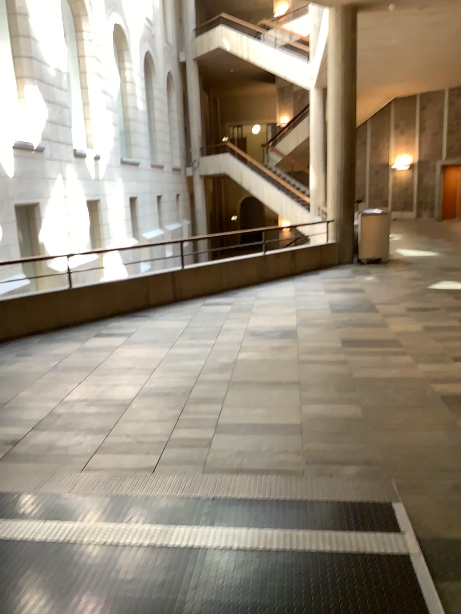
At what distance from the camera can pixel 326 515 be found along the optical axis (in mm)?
2592

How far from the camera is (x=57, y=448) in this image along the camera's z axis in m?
3.41

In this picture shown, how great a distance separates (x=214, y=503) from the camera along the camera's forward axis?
8.96ft

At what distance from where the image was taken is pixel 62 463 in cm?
322

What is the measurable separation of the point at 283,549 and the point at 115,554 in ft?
2.52

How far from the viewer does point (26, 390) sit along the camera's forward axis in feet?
14.8

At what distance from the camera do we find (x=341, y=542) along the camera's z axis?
7.59 feet

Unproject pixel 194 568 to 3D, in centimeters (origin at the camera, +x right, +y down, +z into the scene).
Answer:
(-15, 117, 224)

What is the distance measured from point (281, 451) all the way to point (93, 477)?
1159 mm

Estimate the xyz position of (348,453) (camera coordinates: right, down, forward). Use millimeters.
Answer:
(738, 953, 3191)

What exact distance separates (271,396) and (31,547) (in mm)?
2218

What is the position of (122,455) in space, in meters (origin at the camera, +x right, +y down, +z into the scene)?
(-0.69, 1.00, 3.29)

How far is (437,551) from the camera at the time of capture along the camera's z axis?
92.0 inches

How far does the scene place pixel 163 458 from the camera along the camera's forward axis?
3238mm

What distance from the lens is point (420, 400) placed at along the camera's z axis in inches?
154

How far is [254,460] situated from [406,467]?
2.92ft
